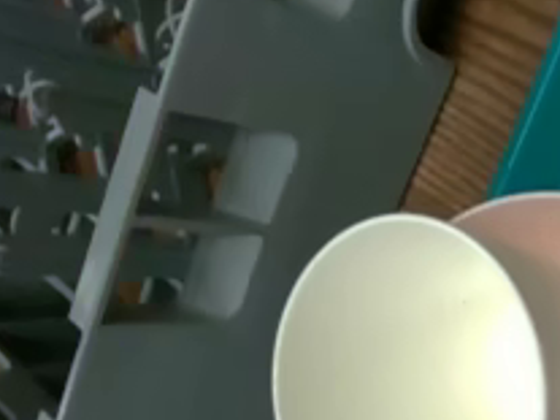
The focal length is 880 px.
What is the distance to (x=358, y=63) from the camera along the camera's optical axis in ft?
0.866

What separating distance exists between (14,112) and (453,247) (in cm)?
29.0

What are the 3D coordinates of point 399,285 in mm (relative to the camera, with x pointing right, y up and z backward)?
(27, -17, -203)

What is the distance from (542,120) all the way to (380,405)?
0.102 m

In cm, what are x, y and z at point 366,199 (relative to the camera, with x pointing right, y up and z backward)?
(2.9, 0.4, -29.1)

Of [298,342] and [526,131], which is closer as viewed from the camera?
[298,342]

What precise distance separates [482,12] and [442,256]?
12.2 centimetres

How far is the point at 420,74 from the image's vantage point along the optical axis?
0.923ft

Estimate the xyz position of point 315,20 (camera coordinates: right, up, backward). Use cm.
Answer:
(1.1, 5.0, -24.8)

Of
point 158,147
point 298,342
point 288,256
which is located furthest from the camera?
point 288,256

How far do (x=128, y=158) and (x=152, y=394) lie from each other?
0.074 metres

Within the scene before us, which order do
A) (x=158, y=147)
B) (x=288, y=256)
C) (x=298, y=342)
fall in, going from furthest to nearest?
(x=288, y=256)
(x=158, y=147)
(x=298, y=342)

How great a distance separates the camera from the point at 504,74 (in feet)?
0.912

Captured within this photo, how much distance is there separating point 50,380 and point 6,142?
0.112 meters

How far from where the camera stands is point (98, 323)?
0.247 metres

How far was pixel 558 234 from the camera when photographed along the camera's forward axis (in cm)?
21.0

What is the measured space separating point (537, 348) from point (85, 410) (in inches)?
5.53

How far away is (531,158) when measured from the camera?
10.09 inches

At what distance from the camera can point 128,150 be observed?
0.238 meters

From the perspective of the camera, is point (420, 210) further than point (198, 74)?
Yes

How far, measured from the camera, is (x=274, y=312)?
287mm

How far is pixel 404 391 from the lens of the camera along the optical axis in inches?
8.04

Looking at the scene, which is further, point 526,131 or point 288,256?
point 288,256
